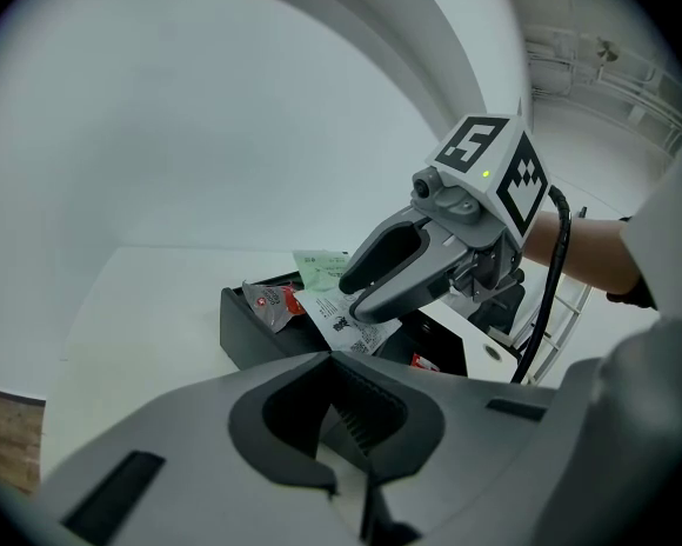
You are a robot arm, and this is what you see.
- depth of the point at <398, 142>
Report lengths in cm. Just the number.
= 47.8
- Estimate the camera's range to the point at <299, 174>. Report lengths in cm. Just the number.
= 36.8
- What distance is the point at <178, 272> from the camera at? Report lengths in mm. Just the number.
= 228
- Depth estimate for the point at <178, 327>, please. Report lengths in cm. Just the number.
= 15.9
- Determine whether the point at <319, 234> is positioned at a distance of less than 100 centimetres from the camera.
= Yes.
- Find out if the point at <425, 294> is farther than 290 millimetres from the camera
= No.
